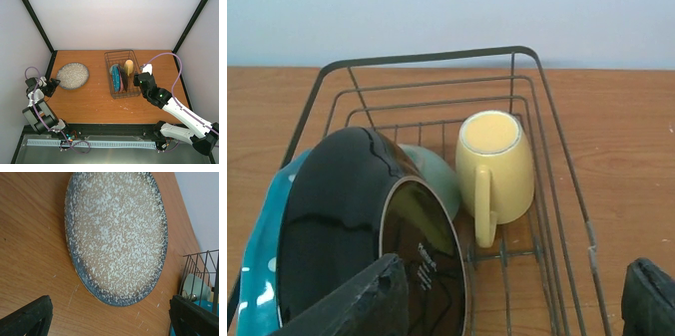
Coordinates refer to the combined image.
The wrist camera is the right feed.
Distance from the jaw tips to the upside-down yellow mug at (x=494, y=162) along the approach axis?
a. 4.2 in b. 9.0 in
b. 9.0 in
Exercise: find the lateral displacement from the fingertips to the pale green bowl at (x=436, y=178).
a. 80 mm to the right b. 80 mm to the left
b. 80 mm to the left
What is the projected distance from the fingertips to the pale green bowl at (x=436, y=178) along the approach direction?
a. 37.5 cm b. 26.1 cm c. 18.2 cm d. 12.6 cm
b. 26.1 cm
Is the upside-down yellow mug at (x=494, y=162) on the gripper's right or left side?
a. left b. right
a. left
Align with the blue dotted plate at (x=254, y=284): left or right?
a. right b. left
b. left
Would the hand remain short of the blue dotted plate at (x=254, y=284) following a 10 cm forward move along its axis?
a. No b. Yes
a. No
